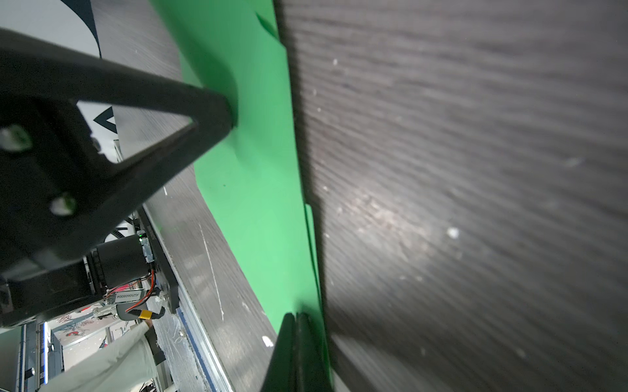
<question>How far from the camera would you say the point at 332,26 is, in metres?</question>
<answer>0.057</answer>
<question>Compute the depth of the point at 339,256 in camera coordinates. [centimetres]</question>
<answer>7.3</answer>
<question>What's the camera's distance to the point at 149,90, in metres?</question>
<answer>0.074</answer>
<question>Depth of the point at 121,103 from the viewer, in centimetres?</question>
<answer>7.1</answer>
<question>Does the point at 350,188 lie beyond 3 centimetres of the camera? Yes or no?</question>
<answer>yes</answer>
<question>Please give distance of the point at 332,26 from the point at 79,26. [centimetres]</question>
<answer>58.0</answer>
